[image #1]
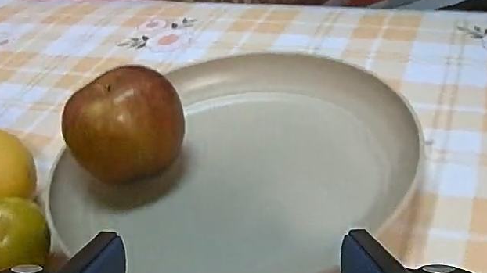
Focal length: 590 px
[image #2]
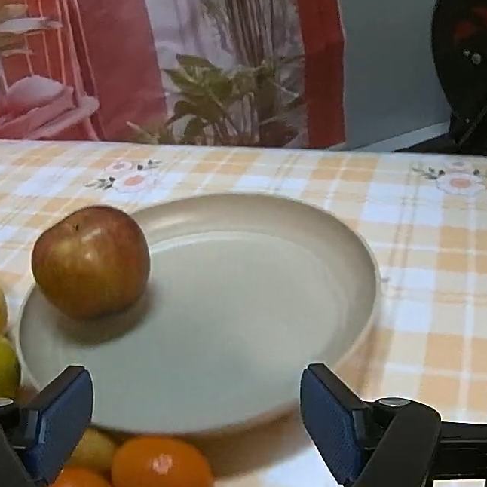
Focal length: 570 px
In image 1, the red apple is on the left.
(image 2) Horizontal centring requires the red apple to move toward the right.
